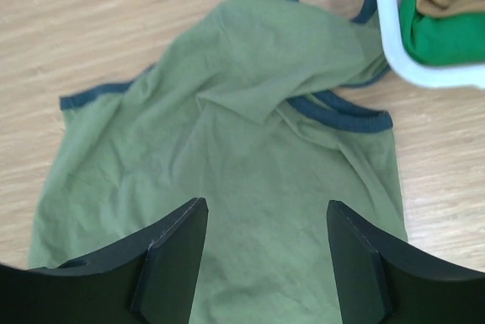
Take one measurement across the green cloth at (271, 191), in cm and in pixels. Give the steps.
Physical size ≈ 39.9 cm
Endpoints: (63, 142), (403, 222)
Size in the image = √((403 - 63)² + (222 - 142)²) = 349 px
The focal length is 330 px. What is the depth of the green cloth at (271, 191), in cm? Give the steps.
Depth = focal length · physical size / size in the image = 330 · 39.9 / 349 = 37.7 cm
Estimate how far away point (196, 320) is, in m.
0.361
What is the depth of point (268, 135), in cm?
35.8
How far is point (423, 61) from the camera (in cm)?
30.4
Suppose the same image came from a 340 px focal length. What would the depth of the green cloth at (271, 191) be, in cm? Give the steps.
Depth = focal length · physical size / size in the image = 340 · 39.9 / 349 = 38.9 cm
